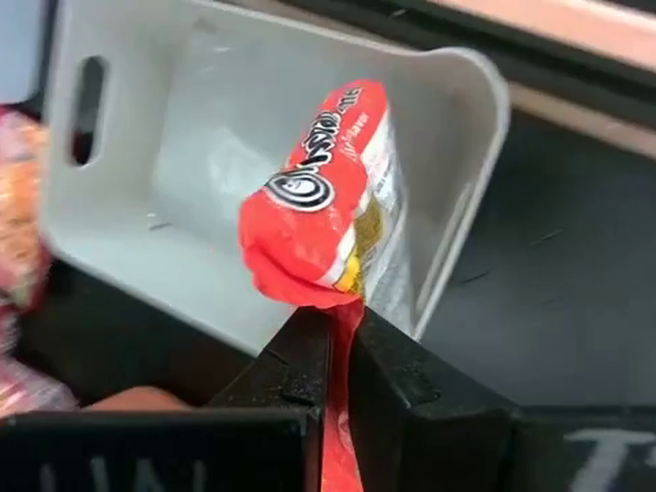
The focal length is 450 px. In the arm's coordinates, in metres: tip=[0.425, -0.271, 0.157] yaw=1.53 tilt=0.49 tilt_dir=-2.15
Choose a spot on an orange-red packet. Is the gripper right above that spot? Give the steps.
Orange-red packet: pixel (331, 205)
Spot straight below the gripper: (427, 253)
Error right in the image ≈ 0.004 m
Error up in the image ≈ 0.028 m
Image right, in the arm's axes = (cos(yaw), sin(yaw)) = (cos(1.53), sin(1.53)) = (0.041, 0.999)
Image up, in the arm's axes = (-sin(yaw), cos(yaw)) = (-0.999, 0.041)
Move = error right · image right + error up · image up = 0.004 · (0.041, 0.999) + 0.028 · (-0.999, 0.041) = (-0.028, 0.005) m
Target = tip + move = (0.425, -0.271) + (-0.028, 0.005) = (0.397, -0.266) m
Distance to move = √((-0.028)² + 0.005²) = 0.028 m
Lined up (within 0.02 m)? 0.028 ≥ 0.02, so no
